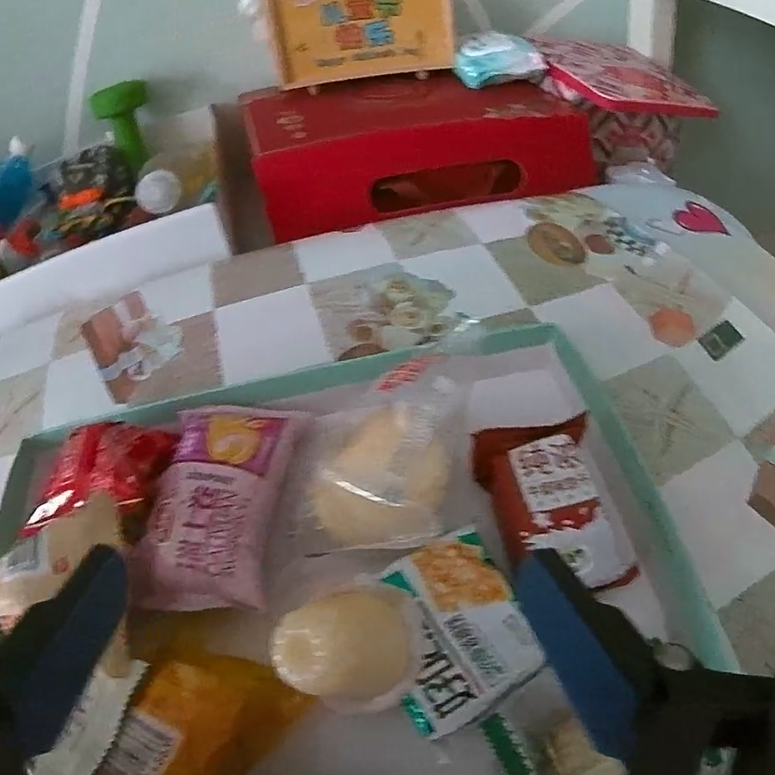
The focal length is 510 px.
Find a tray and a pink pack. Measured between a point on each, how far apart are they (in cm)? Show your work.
Tray: at (368, 767), depth ≈ 15.0 cm
Pink pack: at (198, 555), depth ≈ 17.8 cm
Gap across the image ≈ 9.9 cm
Depth gap = 17.8 - 15.0 = 2.8 cm
Straight-line distance = sqrt(gap across the image^2 + depth gap^2) = sqrt(9.9^2 + 2.8^2) = 10.3 cm
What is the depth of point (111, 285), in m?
0.37
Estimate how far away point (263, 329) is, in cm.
30.0
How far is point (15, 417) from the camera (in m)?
0.29
